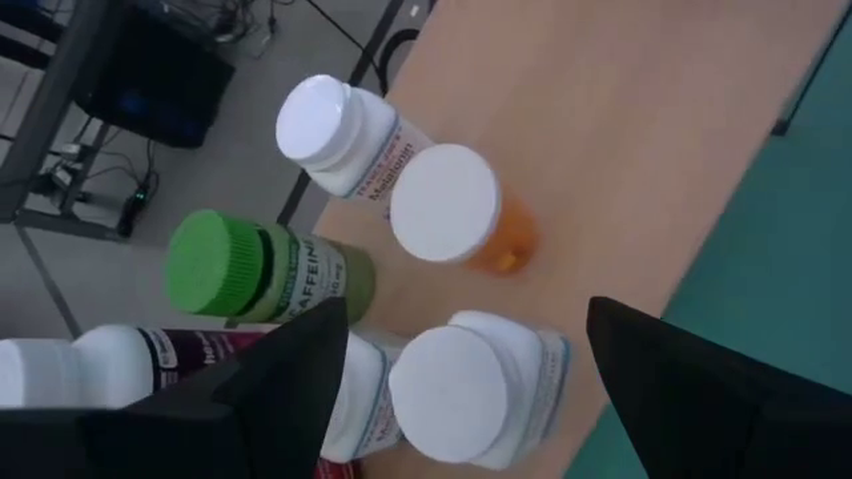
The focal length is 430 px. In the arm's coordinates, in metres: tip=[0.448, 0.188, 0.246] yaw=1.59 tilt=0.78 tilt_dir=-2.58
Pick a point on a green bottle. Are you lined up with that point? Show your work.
Green bottle: pixel (253, 273)
Going straight down, the gripper lands at: (523, 333)
Offset right in the picture ≈ -0.101 m
Offset up in the picture ≈ 0.026 m
Picture right, in the arm's axes = (cos(yaw), sin(yaw)) = (cos(1.59), sin(1.59)) = (-0.019, 1.000)
Picture up, in the arm's axes = (-sin(yaw), cos(yaw)) = (-1.000, -0.019)
Move = offset right * picture right + offset up * picture up = -0.101 * (-0.019, 1.000) + 0.026 * (-1.000, -0.019) = (-0.024, -0.101) m
New position = tip + move = (0.448, 0.188) + (-0.024, -0.101) = (0.424, 0.087) m
Length of the move = sqrt((-0.024)^2 + (-0.101)^2) = 0.104 m
Lined up (within 0.02 m)? 0.104 >= 0.02, so no
